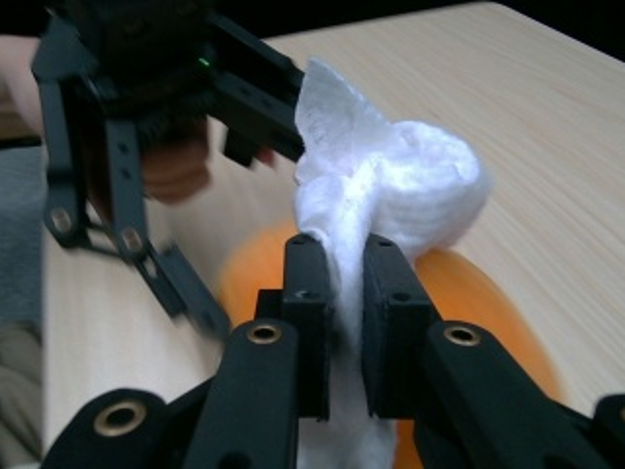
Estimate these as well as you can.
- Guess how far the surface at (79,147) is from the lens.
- approx. 15.0cm
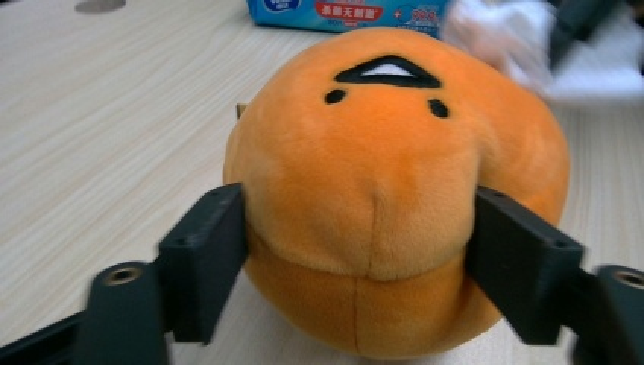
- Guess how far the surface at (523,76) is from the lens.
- approx. 11.5cm
